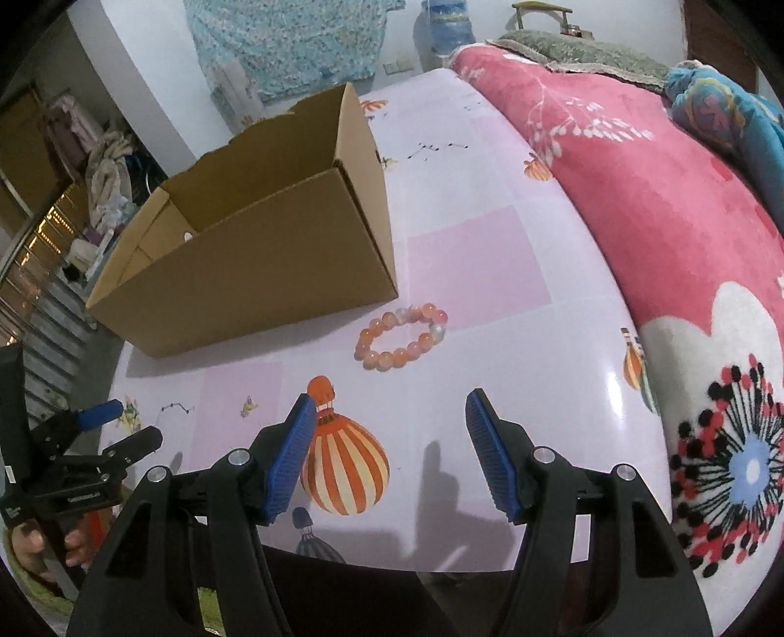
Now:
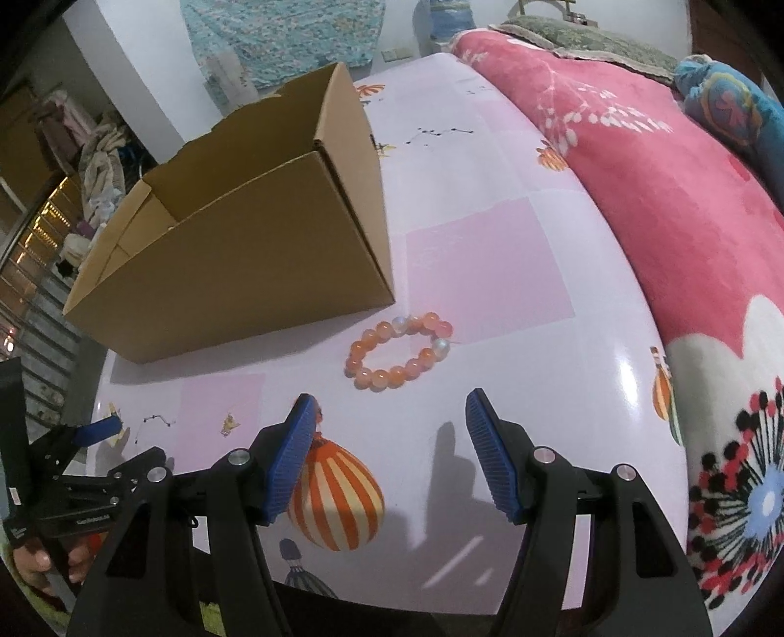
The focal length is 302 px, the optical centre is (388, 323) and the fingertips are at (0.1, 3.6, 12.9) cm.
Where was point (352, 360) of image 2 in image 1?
[361, 345]
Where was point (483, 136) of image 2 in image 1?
[478, 150]
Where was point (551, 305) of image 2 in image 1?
[533, 295]
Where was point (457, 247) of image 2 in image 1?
[452, 249]
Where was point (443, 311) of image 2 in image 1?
[439, 302]
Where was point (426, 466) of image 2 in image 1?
[426, 435]
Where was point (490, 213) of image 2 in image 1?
[482, 219]
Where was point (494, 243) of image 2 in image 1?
[484, 245]
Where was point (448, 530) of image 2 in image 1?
[446, 499]
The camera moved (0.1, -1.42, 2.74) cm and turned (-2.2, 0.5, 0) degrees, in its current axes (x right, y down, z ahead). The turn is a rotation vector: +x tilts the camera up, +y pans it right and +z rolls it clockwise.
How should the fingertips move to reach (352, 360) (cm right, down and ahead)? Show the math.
Same point in image 1: (361, 345)
Lens distortion: small
Without the rotation = (361, 345) rotated by (2.2, -0.5, 0) degrees = (358, 333)
Disparity in y = 333 - 360 = -27 px
Pixels from centre = 333 - 323 = 10 px
Depth = (focal length * move down - pixels from centre * move ahead) / disparity = (302 * (-1.42) - 10 * 2.74) / (-27) = (-428.84 - 27.4) / (-27) = -456.24 / (-27) = 16.9 cm
Right of the camera = (x - centre x) * depth / focal length = (352 - 388) * 16.9 / 302 = -2.0 cm
Down from the camera = (y - centre y) * depth / focal length = (360 - 323) * 16.9 / 302 = 2.1 cm
From the fingertips = (right, down, depth) - fingertips = (-2.0, 2.1, 16.9) - (0.1, 3.6, 12.9) = (-2.1, -1.5, 4.0) cm
Between the fingers? no
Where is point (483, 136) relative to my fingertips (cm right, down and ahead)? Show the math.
Same point in image 1: (478, 150)
Lens distortion: too large to triangulate
Depth by eye ~ 23.6 cm
Right of the camera ~ 9.0 cm
Down from the camera ~ -17.7 cm
From the fingertips = (right, down, depth) - fingertips = (9.0, -17.7, 23.6) - (0.1, 3.6, 12.9) = (8.9, -21.3, 10.7) cm
Between the fingers? no
